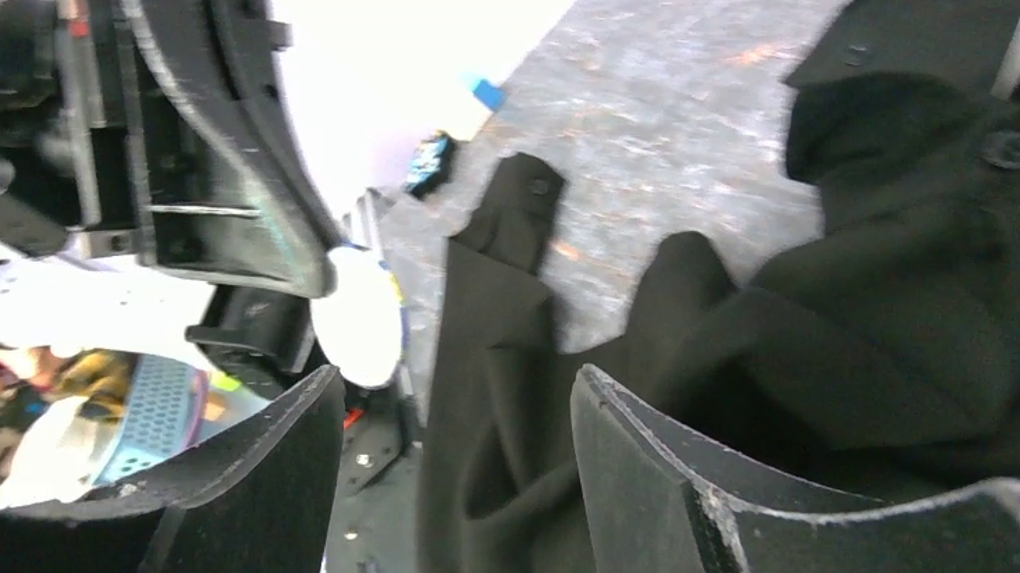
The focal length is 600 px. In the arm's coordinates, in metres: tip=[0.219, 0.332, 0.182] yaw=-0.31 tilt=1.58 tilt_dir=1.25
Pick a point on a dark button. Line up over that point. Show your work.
Dark button: pixel (1013, 149)
Going straight down, the gripper lands at: (743, 543)
Offset right in the image ~ 0.141 m
Offset up in the image ~ 0.090 m
Image right, in the arm's axes = (cos(yaw), sin(yaw)) = (cos(-0.31), sin(-0.31)) = (0.952, -0.305)
Image up, in the arm's axes = (-sin(yaw), cos(yaw)) = (0.305, 0.952)
Move = offset right * image right + offset up * image up = 0.141 * (0.952, -0.305) + 0.090 * (0.305, 0.952) = (0.162, 0.043) m
New position = tip + move = (0.219, 0.332) + (0.162, 0.043) = (0.381, 0.375) m
Length of the move = sqrt(0.162**2 + 0.043**2) = 0.168 m
Lined up to begin with (within 0.02 m)? 0.168 >= 0.02, so no
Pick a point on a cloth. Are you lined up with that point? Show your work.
Cloth: pixel (873, 355)
Going straight down, the gripper lands at: (743, 543)
Offset right in the image ~ 0.075 m
Offset up in the image ~ 0.038 m
Image right, in the arm's axes = (cos(yaw), sin(yaw)) = (cos(-0.31), sin(-0.31)) = (0.952, -0.305)
Image up, in the arm's axes = (-sin(yaw), cos(yaw)) = (0.305, 0.952)
Move = offset right * image right + offset up * image up = 0.075 * (0.952, -0.305) + 0.038 * (0.305, 0.952) = (0.083, 0.013) m
New position = tip + move = (0.219, 0.332) + (0.083, 0.013) = (0.302, 0.345) m
Length of the move = sqrt(0.083**2 + 0.013**2) = 0.084 m
Lined up (within 0.02 m)? 0.084 >= 0.02, so no
